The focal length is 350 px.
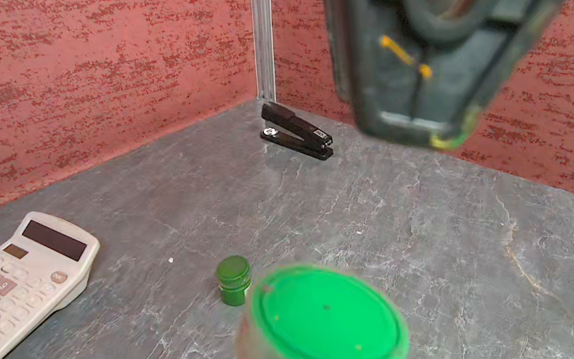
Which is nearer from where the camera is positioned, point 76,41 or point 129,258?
point 129,258

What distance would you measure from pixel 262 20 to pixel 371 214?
1.777 ft

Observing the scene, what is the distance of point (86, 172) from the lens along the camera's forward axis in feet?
1.93

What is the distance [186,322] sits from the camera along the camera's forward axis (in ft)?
1.14

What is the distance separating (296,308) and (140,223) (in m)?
0.46

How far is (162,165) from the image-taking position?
0.60 metres

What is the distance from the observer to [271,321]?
6.3cm

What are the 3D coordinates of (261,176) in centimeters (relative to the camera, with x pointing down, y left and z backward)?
(-0.2, 3.9, -56.9)

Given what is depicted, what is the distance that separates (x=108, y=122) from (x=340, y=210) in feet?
1.43

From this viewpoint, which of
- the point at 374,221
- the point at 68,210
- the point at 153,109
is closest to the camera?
the point at 374,221

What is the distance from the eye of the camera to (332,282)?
74mm

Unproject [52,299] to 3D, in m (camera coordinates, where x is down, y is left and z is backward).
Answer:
(0.111, 0.228, -0.350)

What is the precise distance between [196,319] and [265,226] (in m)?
0.15

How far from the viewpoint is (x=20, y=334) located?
1.072ft

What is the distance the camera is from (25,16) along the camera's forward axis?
1.691 feet

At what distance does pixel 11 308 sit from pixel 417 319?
394 millimetres

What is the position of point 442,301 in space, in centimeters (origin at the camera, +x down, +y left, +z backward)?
(12.2, -16.5, -35.5)

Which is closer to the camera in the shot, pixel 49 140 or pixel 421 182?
pixel 421 182

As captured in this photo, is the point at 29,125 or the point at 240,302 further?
the point at 29,125

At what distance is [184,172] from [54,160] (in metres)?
0.21

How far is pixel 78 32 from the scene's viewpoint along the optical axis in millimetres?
568

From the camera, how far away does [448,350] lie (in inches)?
12.15

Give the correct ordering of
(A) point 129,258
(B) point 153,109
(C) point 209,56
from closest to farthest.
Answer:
(A) point 129,258 < (B) point 153,109 < (C) point 209,56
